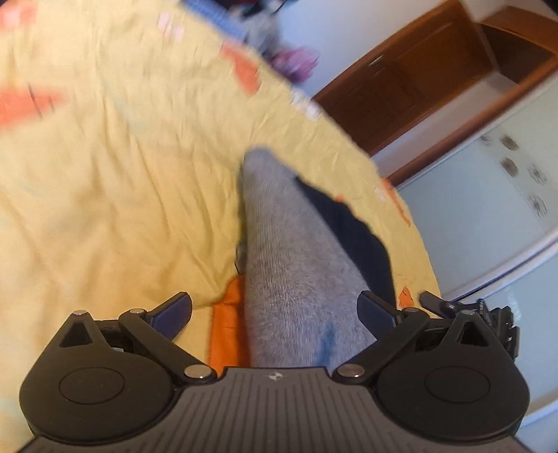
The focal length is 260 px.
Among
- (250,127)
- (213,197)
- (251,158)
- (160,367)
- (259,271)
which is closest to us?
(160,367)

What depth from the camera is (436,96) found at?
6.377ft

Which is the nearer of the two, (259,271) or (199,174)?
(259,271)

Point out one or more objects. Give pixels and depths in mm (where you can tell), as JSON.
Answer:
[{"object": "yellow bedsheet", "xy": [122, 192], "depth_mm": 149}, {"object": "grey-and-navy garment", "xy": [296, 279]}]

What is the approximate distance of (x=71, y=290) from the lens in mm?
102

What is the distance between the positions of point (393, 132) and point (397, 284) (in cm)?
240.2

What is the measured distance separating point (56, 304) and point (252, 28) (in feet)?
5.742

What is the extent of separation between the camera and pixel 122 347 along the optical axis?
8.2cm

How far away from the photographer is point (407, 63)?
174.7cm

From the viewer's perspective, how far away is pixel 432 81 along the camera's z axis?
1.830 meters

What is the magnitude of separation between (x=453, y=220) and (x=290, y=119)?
3.551 feet

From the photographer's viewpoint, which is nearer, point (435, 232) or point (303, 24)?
point (435, 232)

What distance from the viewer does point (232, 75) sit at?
0.347 metres

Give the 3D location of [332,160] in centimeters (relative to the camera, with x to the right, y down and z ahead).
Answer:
(11.0, -13.8, 47.4)

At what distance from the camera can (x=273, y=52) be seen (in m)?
1.548

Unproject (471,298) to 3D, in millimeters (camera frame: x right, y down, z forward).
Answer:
(824, 276, 838)

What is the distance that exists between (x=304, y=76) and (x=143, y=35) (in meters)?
1.850

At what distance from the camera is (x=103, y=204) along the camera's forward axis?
0.135 m
